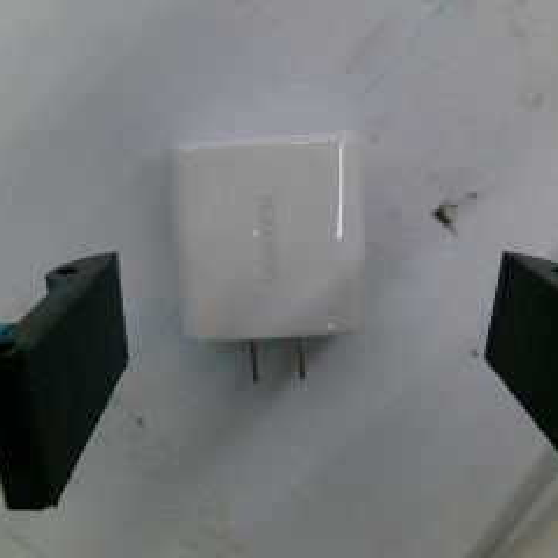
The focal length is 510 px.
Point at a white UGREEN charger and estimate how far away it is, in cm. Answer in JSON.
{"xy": [268, 191], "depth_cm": 11.9}
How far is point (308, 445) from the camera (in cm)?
15.8
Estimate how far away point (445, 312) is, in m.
0.150
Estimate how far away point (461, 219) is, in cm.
14.5
